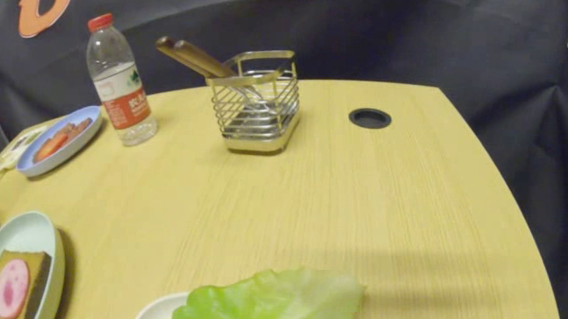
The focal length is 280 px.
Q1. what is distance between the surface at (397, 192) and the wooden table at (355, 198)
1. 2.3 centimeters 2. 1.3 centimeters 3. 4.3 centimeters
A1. 3

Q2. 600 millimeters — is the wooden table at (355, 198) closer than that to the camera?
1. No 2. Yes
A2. 2

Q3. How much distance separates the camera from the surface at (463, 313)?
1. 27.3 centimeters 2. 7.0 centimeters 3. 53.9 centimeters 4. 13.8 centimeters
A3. 4

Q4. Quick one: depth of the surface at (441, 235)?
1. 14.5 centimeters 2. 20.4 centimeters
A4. 2

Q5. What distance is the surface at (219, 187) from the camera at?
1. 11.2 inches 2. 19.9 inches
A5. 1

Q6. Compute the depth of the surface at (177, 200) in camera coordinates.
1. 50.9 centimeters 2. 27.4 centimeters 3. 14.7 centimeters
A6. 2

